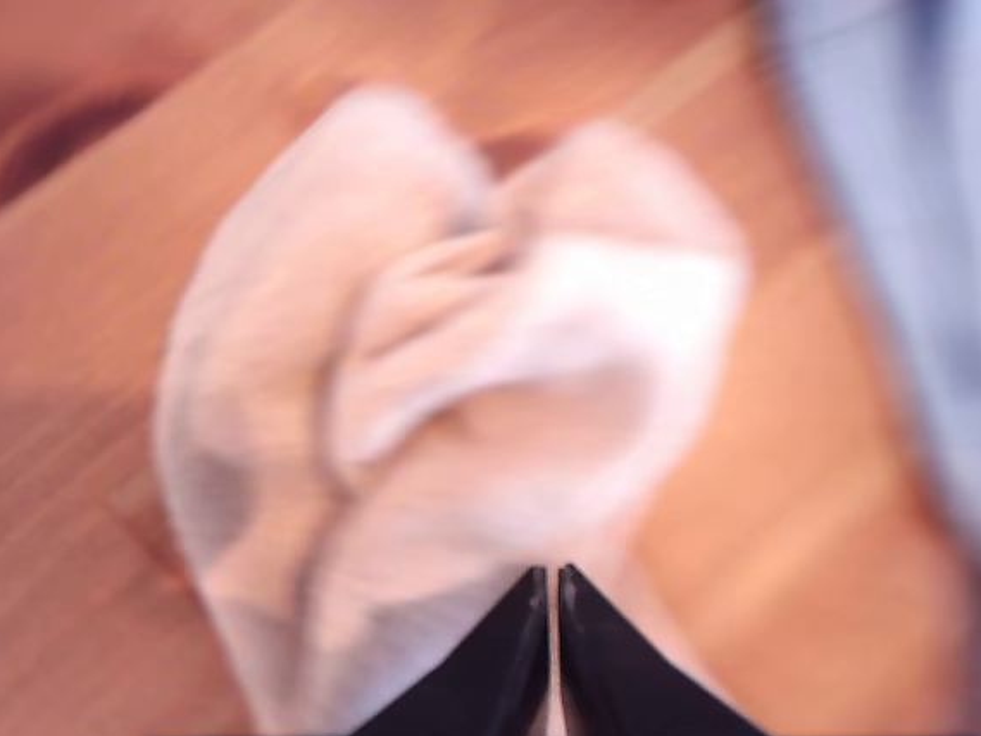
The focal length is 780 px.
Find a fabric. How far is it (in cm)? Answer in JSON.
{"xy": [440, 373], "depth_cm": 12.8}
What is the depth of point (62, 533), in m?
0.128
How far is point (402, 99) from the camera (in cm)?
13.4
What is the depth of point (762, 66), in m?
0.148
